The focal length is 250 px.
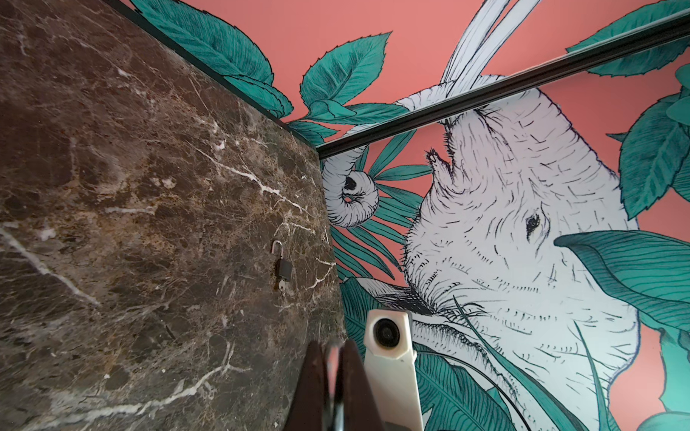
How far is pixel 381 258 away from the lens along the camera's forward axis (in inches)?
28.33

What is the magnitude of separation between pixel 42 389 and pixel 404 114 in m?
0.740

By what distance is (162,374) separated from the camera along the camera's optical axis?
234 millimetres

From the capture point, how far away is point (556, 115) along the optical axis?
60.9cm

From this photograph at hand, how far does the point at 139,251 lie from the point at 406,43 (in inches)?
19.62

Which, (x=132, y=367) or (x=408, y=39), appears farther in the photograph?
(x=408, y=39)

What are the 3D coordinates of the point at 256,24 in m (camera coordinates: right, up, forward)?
(-0.129, 0.258, 0.358)

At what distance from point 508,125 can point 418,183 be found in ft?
0.818

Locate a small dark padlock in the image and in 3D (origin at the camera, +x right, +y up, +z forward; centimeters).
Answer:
(283, 266), at (-10.8, -8.2, 43.8)

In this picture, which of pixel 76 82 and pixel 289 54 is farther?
pixel 289 54

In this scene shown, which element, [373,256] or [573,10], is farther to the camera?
[373,256]

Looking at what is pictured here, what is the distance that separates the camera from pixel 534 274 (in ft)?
1.966

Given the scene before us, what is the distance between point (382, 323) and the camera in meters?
0.213

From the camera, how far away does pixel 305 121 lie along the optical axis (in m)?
0.629

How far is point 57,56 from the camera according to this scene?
201 mm

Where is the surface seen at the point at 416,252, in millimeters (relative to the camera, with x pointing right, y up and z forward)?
(191, -93, 690)

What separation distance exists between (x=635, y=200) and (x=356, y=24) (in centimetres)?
65.5

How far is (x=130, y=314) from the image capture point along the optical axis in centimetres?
21.9
